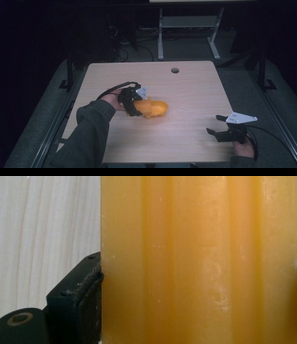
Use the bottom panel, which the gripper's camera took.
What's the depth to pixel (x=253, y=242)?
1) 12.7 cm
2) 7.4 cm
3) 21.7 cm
2)
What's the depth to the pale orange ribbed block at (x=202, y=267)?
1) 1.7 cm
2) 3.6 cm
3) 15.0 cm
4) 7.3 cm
4)
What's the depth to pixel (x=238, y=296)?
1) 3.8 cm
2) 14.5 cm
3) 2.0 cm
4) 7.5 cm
4)
